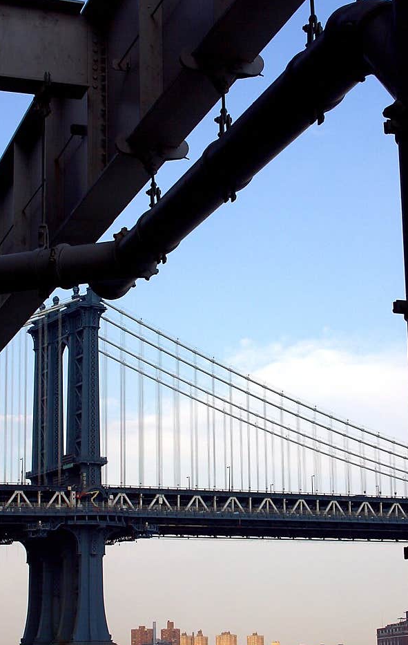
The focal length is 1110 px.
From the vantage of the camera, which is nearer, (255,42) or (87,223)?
(255,42)

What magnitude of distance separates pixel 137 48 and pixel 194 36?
54.4 inches

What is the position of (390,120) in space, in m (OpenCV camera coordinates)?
(0.81, -0.87, 4.84)

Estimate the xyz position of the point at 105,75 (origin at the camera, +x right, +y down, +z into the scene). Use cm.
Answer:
(-92, -232, 1061)

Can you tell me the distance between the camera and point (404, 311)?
4.70 m

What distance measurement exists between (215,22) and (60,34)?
3.17 meters

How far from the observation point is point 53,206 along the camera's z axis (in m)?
11.3

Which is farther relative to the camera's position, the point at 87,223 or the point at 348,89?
the point at 87,223

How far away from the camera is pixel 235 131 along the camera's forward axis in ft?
22.9

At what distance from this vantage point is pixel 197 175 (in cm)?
754

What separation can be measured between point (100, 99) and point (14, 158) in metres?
2.26

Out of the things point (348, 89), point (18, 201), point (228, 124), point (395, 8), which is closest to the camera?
point (395, 8)

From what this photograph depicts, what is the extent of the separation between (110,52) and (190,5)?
195cm

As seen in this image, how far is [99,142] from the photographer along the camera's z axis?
10243 millimetres

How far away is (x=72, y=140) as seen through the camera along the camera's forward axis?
1107 centimetres

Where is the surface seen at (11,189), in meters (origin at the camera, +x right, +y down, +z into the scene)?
(-2.26, -1.56, 13.20)

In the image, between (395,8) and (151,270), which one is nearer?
(395,8)

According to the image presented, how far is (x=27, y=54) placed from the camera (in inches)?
411

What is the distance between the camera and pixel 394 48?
5.11 metres

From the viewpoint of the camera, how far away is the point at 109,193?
33.2ft

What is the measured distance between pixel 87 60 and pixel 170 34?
67.7 inches

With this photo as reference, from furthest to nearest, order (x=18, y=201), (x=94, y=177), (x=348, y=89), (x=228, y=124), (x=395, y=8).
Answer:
(x=18, y=201)
(x=94, y=177)
(x=228, y=124)
(x=348, y=89)
(x=395, y=8)

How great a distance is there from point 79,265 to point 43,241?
155 centimetres
